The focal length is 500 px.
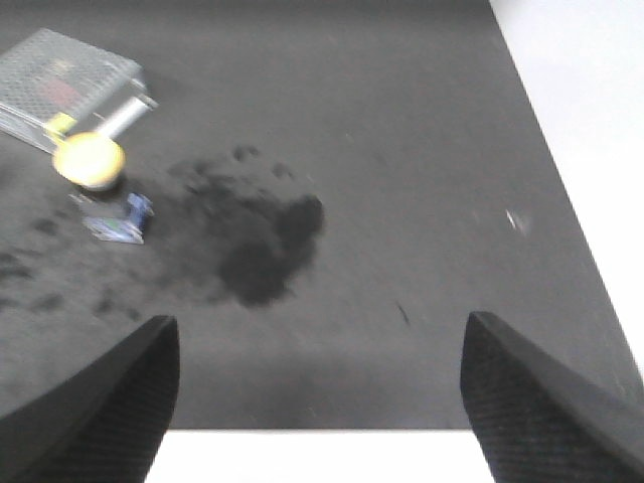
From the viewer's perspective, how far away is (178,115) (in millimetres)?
458

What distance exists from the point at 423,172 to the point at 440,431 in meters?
0.21

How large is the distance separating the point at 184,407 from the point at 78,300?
0.361 ft

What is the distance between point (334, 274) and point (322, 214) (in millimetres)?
55

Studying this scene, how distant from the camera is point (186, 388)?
0.31 m

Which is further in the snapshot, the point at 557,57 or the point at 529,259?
the point at 557,57

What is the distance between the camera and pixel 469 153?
43.5cm

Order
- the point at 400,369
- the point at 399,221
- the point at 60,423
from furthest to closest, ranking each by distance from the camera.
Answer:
the point at 399,221
the point at 400,369
the point at 60,423

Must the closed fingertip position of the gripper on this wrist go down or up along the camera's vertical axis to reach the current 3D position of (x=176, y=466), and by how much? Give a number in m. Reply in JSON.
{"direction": "down", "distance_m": 0.096}

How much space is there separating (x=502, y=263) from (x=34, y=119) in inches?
14.91

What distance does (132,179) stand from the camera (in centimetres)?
41.1

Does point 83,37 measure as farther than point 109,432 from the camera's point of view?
Yes

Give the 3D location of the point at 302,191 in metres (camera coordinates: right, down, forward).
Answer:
(-0.016, -0.028, 0.407)

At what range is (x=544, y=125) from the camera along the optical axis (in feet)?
1.47

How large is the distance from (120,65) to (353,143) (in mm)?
214

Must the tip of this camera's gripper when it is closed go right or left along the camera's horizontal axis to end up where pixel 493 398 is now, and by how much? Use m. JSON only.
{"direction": "right", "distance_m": 0.035}

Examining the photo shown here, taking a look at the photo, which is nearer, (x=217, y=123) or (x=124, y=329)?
(x=124, y=329)

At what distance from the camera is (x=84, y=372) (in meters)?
0.09

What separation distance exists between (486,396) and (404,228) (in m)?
0.28

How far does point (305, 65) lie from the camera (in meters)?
0.51

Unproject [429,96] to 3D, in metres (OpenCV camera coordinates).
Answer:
(0.103, -0.125, 0.480)

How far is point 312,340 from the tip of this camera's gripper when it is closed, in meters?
0.21

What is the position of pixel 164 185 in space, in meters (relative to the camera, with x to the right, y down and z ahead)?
(-0.129, -0.033, 0.408)

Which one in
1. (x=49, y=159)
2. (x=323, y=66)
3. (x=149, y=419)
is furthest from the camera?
(x=323, y=66)

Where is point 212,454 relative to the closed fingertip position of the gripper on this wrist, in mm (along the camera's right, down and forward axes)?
(-58, 92, 147)

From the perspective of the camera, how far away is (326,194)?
0.41 meters

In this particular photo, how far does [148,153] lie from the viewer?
429mm
